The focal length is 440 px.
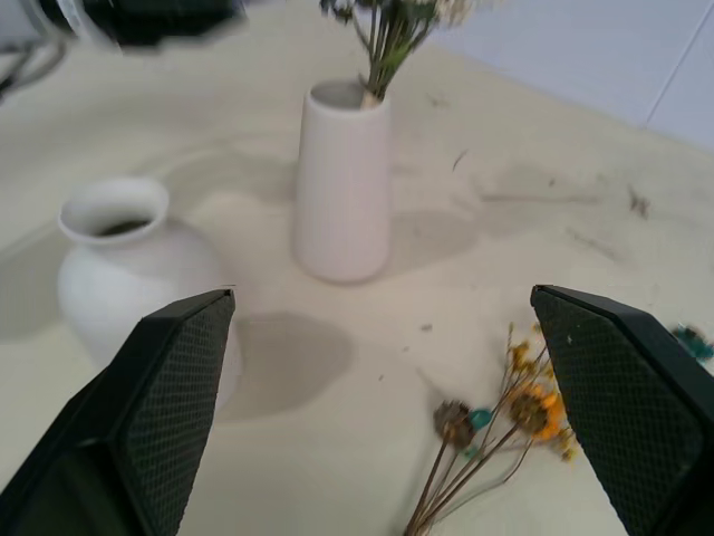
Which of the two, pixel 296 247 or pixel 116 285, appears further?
pixel 296 247

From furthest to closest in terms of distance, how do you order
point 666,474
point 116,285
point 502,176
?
point 502,176, point 116,285, point 666,474

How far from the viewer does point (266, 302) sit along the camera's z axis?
0.332 m

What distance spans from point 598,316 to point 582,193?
1.418 feet

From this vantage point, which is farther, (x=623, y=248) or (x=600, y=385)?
(x=623, y=248)

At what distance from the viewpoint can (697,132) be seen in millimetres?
532

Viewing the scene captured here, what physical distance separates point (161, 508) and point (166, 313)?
0.103ft

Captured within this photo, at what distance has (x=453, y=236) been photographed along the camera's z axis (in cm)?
39.6

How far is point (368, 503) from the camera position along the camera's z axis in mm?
235

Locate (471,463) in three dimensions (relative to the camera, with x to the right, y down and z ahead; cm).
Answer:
(6.8, 11.2, 24.9)

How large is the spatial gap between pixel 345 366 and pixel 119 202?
168 millimetres

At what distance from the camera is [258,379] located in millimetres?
284

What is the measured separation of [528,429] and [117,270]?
23.2cm

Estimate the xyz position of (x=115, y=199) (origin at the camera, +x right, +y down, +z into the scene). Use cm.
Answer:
(-11.1, -3.2, 20.7)

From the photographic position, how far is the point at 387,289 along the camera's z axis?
34.7cm

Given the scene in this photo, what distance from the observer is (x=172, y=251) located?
0.198 m

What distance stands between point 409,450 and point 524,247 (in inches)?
8.63

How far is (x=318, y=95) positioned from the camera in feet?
0.948

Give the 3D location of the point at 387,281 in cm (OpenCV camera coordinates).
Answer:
(2.9, 1.2, 35.3)

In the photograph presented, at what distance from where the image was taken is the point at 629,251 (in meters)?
0.392

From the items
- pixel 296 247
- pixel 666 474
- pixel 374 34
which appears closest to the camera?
pixel 666 474

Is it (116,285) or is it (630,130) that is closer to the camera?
(116,285)

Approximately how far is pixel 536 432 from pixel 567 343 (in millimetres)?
190
